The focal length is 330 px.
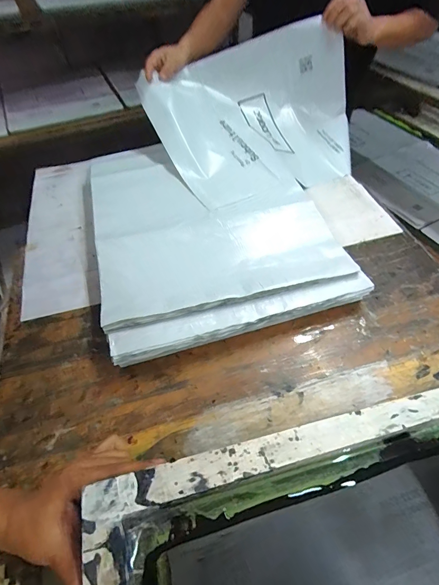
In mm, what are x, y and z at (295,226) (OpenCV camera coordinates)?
(138, -120, 599)

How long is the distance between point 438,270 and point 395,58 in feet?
2.789

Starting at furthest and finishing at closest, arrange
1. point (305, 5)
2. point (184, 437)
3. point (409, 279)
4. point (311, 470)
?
point (305, 5)
point (409, 279)
point (184, 437)
point (311, 470)

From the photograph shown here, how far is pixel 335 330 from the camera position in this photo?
517 mm

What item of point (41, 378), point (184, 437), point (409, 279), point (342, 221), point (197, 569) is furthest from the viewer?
point (342, 221)

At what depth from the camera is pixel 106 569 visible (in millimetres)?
258

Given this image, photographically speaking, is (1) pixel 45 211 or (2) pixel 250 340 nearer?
(2) pixel 250 340

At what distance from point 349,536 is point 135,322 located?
342 millimetres

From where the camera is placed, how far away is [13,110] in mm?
1303

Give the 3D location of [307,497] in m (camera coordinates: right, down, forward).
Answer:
(0.091, 0.211, 0.340)

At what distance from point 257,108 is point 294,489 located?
0.813 metres

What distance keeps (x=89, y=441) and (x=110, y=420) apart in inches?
1.33

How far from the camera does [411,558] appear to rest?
31.3cm

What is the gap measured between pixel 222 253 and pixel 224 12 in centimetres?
74.8

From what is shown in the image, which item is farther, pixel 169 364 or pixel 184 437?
pixel 169 364

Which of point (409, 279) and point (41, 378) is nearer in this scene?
point (41, 378)

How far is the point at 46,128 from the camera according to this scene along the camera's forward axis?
119.9 centimetres

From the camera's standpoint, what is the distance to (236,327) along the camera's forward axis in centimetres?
47.3

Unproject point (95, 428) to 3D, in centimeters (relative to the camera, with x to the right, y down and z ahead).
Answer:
(-16.1, 17.6, 42.8)

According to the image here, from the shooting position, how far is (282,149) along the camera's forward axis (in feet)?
2.713

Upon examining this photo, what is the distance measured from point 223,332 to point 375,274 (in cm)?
30.4

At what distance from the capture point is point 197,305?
48.0 centimetres

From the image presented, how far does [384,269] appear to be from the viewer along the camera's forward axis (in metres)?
0.595
